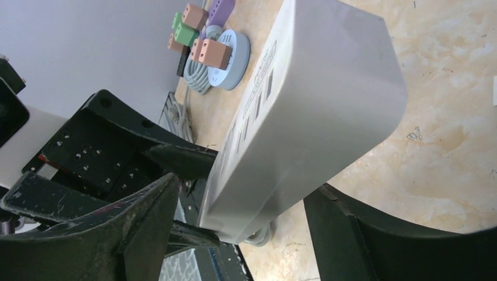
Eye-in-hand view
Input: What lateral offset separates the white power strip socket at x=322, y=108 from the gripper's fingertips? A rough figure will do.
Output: My estimate is 2 cm to the right.
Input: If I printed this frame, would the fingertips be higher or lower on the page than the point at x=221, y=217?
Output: In the frame, the fingertips appear higher than the point at x=221, y=217.
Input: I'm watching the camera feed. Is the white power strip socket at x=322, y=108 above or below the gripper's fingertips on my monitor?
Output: In the picture, the white power strip socket at x=322, y=108 is above the gripper's fingertips.
